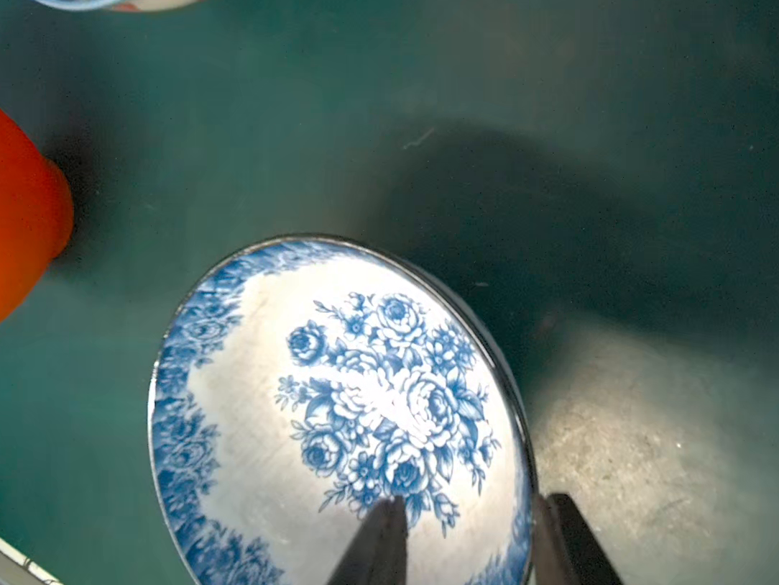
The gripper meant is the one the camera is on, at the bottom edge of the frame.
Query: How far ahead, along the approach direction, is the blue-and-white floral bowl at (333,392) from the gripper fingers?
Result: I'd say 6.3 cm.
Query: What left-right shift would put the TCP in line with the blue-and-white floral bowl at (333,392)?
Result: Best guess: 4.7 cm left.
